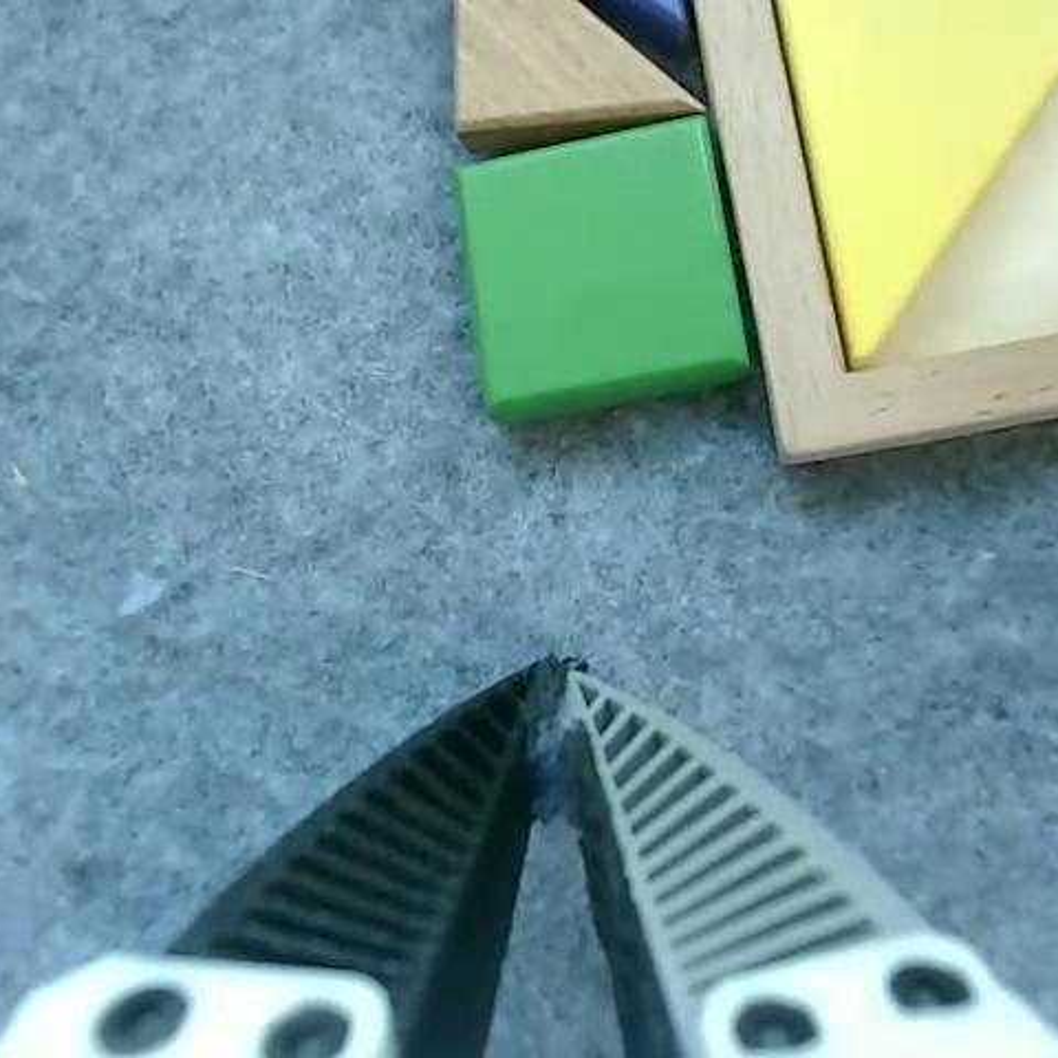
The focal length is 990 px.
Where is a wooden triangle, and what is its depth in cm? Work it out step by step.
Position in the image: (552, 67)
Edges: (455, 77), (668, 77)
Size in pixels = 668 - 455 = 213 px
Real size ~ 2.9 cm
Distance = focal length * real size / size in pixels = 990 * 2.9 / 213 = 13.5 cm
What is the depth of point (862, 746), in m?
0.127
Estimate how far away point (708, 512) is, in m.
0.133
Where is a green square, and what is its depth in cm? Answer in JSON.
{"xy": [598, 265], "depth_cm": 12.9}
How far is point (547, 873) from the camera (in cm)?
13.0
